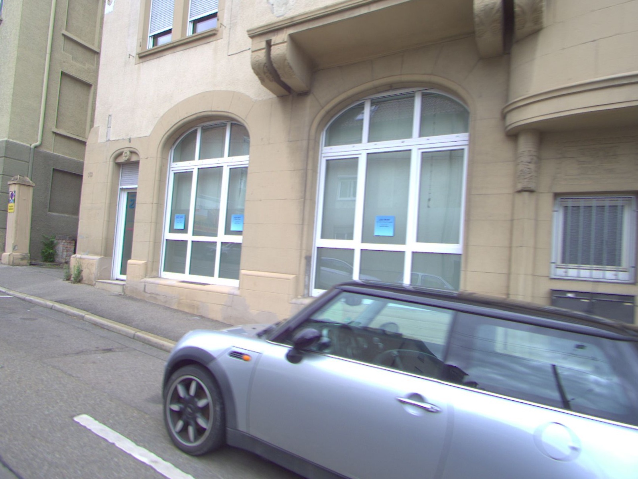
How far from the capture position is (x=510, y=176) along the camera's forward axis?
505 centimetres

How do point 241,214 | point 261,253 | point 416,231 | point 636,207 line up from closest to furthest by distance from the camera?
point 636,207, point 416,231, point 261,253, point 241,214

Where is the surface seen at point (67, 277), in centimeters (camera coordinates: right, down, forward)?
(-613, 88, 927)

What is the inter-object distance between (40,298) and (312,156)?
5.85 m

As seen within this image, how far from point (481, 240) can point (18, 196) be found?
1247cm

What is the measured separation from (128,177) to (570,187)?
868 cm

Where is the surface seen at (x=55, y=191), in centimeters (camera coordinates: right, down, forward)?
(-900, -159, 1305)

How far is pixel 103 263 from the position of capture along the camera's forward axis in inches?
353

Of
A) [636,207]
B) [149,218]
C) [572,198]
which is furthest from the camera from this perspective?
[149,218]

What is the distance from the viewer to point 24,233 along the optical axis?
11.3 m

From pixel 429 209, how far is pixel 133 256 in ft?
20.5

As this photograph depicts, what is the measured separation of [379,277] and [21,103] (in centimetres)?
1274

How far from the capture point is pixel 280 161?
6.77 meters

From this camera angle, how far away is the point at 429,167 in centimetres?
616

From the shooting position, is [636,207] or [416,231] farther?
[416,231]

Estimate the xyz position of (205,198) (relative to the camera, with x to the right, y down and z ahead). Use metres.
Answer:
(-2.42, -0.85, 8.32)

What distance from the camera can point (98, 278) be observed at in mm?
8881

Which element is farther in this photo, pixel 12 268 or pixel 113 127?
pixel 12 268

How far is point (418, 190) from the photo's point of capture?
235 inches

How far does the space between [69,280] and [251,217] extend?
5571 millimetres

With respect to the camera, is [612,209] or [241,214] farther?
[241,214]

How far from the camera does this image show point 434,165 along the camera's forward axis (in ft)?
20.3

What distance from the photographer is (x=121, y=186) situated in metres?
9.24
